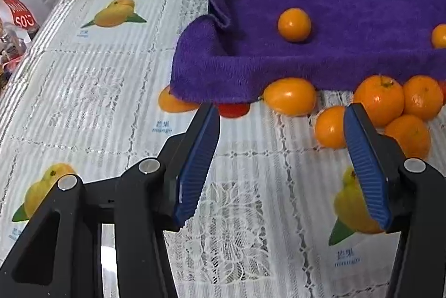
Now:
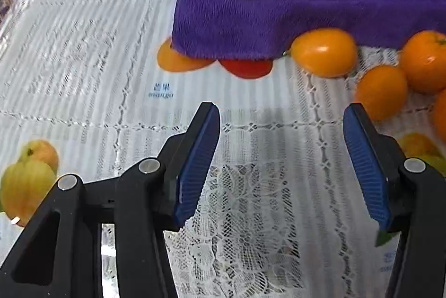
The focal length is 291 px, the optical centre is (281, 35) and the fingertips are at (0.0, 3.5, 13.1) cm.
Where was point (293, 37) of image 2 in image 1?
[265, 85]
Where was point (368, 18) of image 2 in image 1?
[327, 68]
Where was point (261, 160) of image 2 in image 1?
[240, 179]
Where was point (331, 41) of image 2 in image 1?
[295, 89]
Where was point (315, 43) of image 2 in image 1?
[283, 90]
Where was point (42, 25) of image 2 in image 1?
[58, 69]
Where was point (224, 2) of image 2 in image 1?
[211, 59]
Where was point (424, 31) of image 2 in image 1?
[372, 76]
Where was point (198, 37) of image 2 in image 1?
[191, 86]
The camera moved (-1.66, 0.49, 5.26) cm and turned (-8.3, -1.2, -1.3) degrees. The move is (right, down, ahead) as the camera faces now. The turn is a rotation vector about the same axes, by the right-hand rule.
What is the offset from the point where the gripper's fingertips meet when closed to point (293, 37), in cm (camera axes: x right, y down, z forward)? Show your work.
Same point in image 1: (265, 85)
Lens distortion: small
Corrected for the turn = (265, 85) rotated by (8.3, 1.2, 1.3) degrees = (271, 42)
Disparity in x = 271 - 293 = -22 px
Pixels from centre = 271 - 281 = -10 px
Depth = (focal length * move right - pixels from centre * move ahead) / disparity = (291 * (-1.66) - (-10) * 5.26) / (-22) = (-483.06 - (-52.6)) / (-22) = -430.46 / (-22) = 19.6 cm
Right of the camera = (x - centre x) * depth / focal length = (293 - 281) * 19.6 / 291 = 0.8 cm
Down from the camera = (y - centre y) * depth / focal length = (37 - 35) * 19.6 / 291 = 0.1 cm
From the fingertips = (right, down, depth) - fingertips = (0.8, 0.1, 19.6) - (0.0, 3.5, 13.1) = (0.8, -3.4, 6.5) cm
Between the fingers? no
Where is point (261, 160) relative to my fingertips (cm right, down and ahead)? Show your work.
Same point in image 1: (240, 179)
Lens distortion: too large to triangulate
Depth: about 15.1 cm
Right of the camera: about -1.1 cm
Down from the camera: about 6.9 cm
From the fingertips = (right, down, depth) - fingertips = (-1.1, 6.9, 15.1) - (0.0, 3.5, 13.1) = (-1.1, 3.4, 2.0) cm
Between the fingers? no
